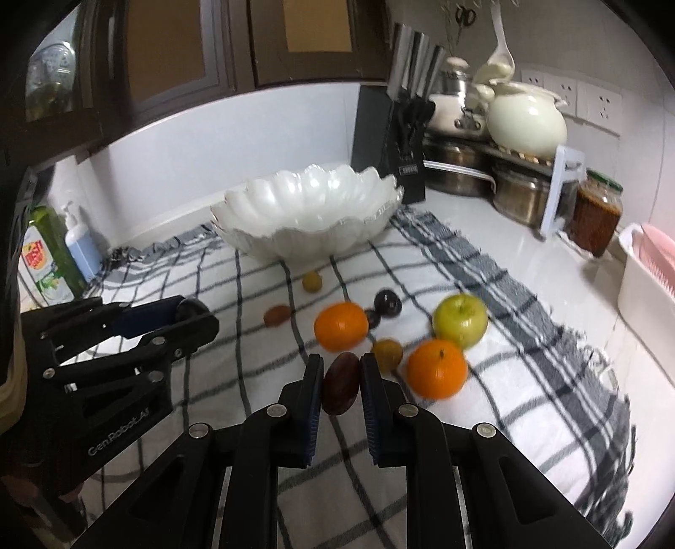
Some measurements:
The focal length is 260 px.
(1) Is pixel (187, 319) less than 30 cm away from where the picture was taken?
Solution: Yes.
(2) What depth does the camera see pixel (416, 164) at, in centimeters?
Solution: 42.3
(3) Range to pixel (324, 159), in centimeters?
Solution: 53.0
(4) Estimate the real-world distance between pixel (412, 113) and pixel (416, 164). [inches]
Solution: 4.3
